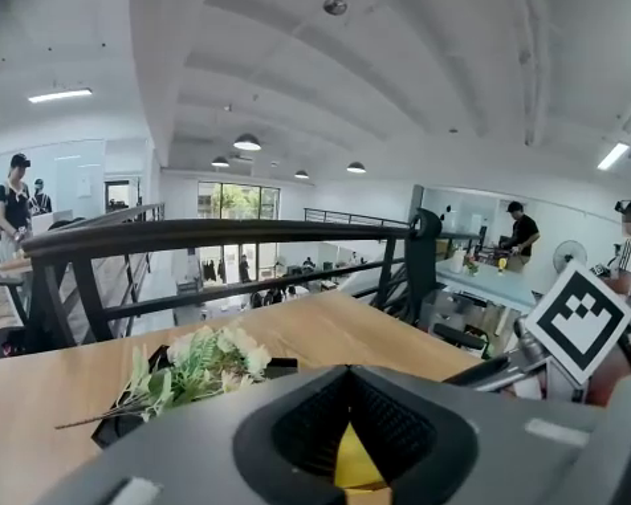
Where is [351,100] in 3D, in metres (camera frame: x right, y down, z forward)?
(0.701, -3.529, 4.001)

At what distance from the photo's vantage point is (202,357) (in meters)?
0.211

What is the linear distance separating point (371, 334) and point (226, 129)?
6449mm

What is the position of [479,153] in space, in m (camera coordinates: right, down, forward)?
(4.018, -2.692, 3.819)

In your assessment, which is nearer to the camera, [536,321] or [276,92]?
[536,321]

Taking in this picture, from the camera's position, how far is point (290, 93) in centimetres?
387.9

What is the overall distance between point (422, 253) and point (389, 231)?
0.808ft

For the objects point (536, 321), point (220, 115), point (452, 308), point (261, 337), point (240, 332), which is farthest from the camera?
point (220, 115)

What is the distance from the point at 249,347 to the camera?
0.796ft

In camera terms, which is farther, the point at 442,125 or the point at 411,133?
the point at 411,133

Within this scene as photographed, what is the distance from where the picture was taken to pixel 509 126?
2.826 m

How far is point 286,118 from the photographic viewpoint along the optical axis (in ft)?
16.276

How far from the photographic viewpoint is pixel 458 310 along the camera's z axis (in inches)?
38.16

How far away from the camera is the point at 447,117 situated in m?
3.652

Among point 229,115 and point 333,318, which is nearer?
point 333,318

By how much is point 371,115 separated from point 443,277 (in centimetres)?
499.1

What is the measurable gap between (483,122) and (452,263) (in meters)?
4.489

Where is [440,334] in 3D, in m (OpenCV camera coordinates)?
(0.561, 0.372, 0.743)

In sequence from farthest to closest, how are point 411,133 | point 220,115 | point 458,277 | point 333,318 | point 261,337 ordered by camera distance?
point 411,133 → point 220,115 → point 458,277 → point 333,318 → point 261,337

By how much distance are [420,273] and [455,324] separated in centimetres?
33.3

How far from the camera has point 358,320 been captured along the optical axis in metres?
0.595

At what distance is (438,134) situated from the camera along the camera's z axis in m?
4.478

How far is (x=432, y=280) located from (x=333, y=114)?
195.30 inches
